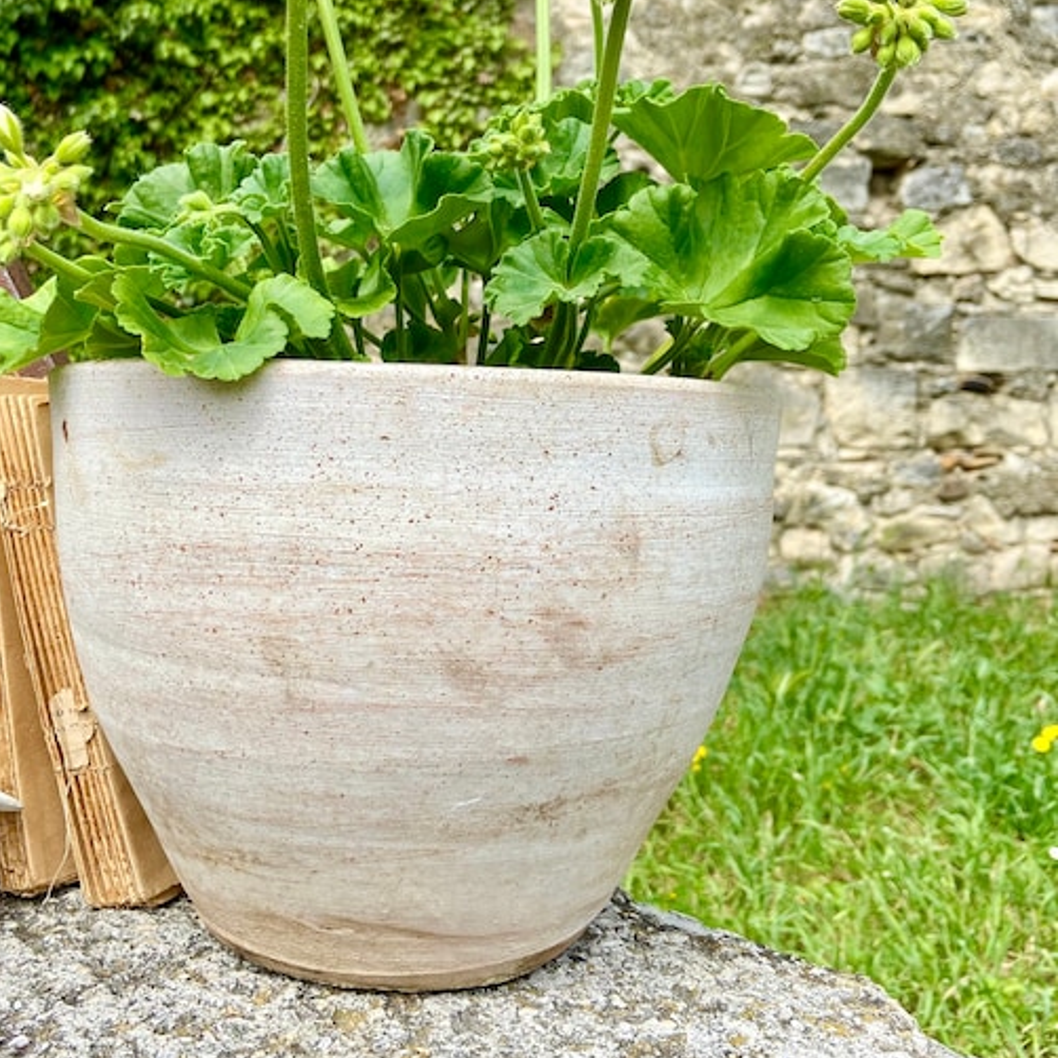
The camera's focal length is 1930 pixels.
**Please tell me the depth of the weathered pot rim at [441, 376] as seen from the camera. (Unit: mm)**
622 millimeters.

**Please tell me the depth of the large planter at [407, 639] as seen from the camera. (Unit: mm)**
625 millimeters.

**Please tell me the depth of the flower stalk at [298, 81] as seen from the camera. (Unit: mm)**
624 millimeters.

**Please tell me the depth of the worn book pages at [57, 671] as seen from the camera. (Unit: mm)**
766 millimeters.

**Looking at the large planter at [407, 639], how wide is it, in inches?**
8.7 inches.

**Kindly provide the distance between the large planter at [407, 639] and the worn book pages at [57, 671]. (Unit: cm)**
20.0 centimeters.

